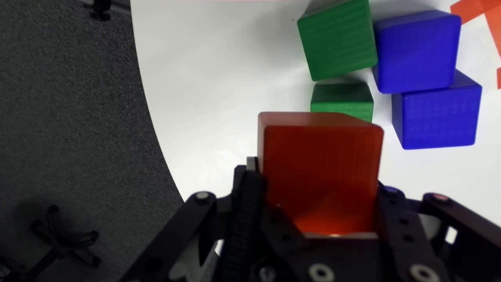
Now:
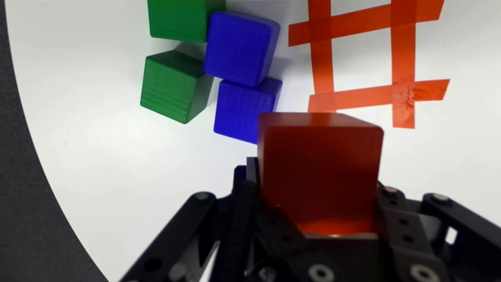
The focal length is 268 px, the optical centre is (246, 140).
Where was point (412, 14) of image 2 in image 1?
out of view
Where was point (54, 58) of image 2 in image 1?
[196, 135]
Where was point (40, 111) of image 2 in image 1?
[192, 184]
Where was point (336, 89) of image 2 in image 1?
out of view
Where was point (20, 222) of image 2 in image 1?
out of view
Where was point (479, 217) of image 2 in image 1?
on the gripper
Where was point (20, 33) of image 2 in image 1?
[164, 124]
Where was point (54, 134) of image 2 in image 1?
hidden
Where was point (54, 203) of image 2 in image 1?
hidden
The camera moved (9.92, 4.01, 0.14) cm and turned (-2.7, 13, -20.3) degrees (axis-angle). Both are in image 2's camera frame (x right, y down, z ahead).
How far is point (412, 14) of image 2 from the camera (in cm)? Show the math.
Same point in image 1: out of view, so can't triangulate
Depth by eye ≈ 21.3 cm
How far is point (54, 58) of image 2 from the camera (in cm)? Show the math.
Same point in image 1: (196, 135)
Lens distortion: small
With the camera's turn undone = (196, 135) rotated by (2.7, -13, 20.3) degrees = (138, 92)
Shift in x = 138 - 54 = 84 px
Pixels from centre = 138 - 246 = -108 px
Depth = (focal length · move right - pixels from centre · move ahead) / shift = (268 · 9.92 - (-108) · 0.14) / 84 = (2658.56 - (-15.12)) / 84 = 2673.68 / 84 = 31.8 cm
